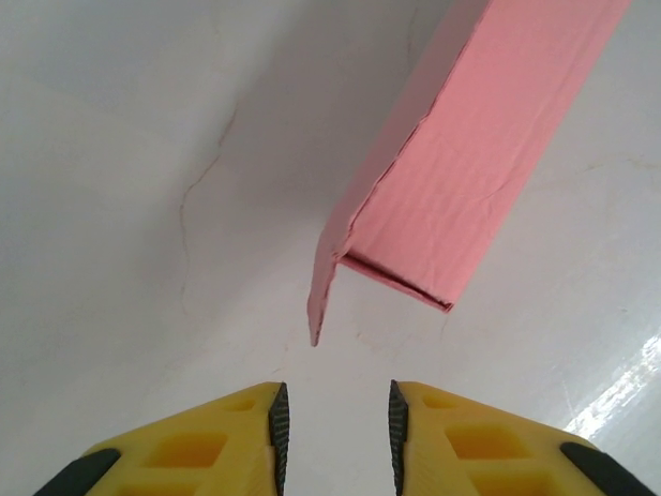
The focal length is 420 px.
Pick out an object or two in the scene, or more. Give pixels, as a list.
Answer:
- box (470, 171)

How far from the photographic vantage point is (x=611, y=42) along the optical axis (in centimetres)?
21.2

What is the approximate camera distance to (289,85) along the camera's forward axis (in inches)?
9.48

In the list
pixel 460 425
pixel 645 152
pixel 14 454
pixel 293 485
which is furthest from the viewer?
pixel 14 454

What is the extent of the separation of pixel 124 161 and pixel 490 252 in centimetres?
22.2

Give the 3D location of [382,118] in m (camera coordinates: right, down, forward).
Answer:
(0.029, -0.071, 0.232)

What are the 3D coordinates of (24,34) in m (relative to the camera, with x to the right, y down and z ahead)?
(-0.199, -0.139, 0.271)

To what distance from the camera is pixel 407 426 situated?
76 mm

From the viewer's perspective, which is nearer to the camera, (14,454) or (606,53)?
(606,53)

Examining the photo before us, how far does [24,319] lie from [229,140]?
17.9cm

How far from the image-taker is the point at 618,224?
0.21m

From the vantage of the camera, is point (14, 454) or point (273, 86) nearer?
point (273, 86)

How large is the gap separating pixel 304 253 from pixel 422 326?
0.08 metres

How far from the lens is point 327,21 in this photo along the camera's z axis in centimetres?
23.7

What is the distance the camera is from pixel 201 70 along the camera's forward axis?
250 millimetres

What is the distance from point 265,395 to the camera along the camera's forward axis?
0.272 feet

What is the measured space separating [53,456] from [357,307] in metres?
0.22

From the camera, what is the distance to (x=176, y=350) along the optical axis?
9.94 inches
